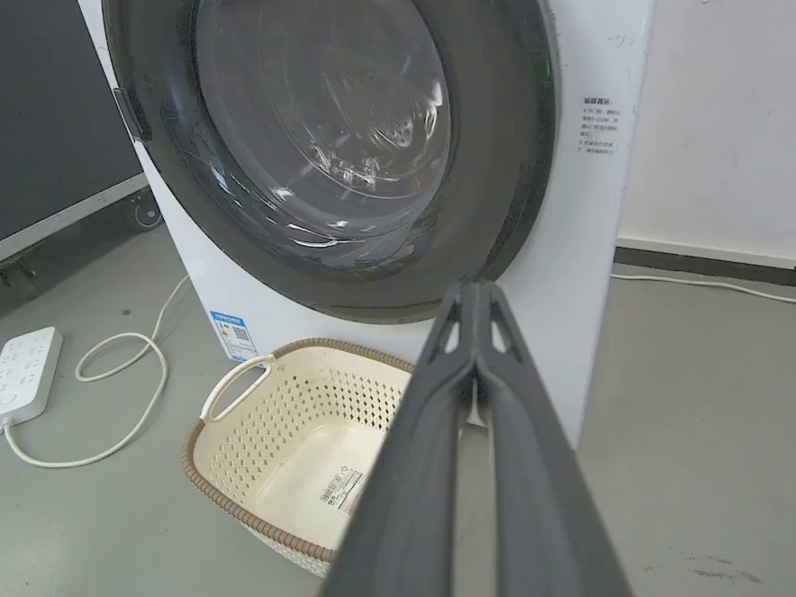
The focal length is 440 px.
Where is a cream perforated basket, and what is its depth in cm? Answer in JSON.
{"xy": [280, 454], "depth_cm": 63.6}
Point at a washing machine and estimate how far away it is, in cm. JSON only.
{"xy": [376, 95], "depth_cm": 45.2}
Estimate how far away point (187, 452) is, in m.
0.49
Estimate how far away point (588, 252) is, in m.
0.43
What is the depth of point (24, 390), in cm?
74.2
